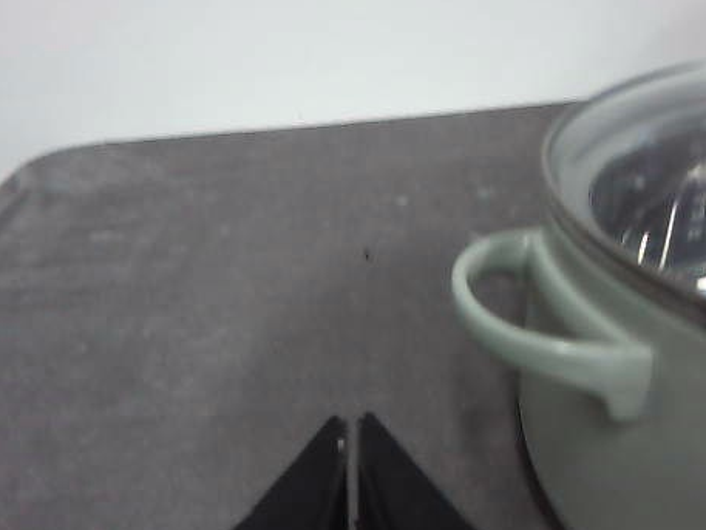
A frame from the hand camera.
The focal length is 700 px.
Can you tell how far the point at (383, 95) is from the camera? 72.9 cm.
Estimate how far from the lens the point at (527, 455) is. 32.1 cm.
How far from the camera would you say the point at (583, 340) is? 19.9 cm.
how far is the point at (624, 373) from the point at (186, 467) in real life 22.6 cm.
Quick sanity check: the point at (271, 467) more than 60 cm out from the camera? No.
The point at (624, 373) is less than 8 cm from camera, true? No.
